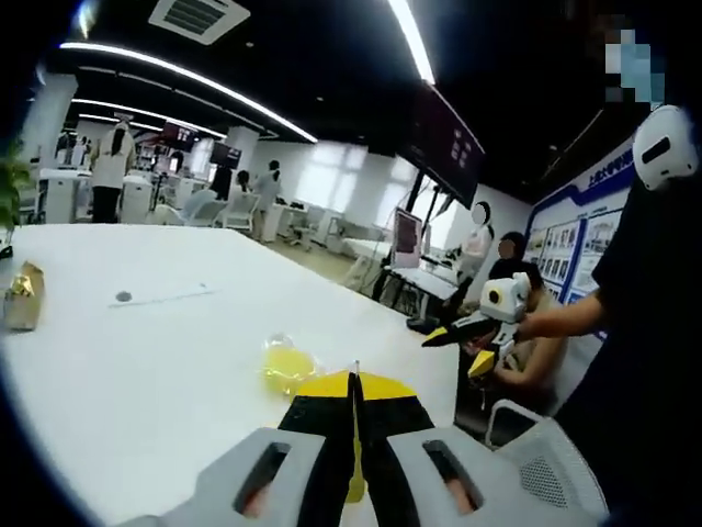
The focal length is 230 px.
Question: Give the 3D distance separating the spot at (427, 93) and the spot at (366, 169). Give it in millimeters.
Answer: 4483 mm

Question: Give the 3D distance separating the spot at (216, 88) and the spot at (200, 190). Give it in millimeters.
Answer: 2584 mm

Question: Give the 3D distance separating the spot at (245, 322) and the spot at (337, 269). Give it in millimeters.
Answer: 3665 mm

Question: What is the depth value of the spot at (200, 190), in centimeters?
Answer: 180.5 cm

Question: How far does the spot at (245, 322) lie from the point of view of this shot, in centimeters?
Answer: 41.8 cm

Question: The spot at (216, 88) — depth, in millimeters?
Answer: 2586 mm

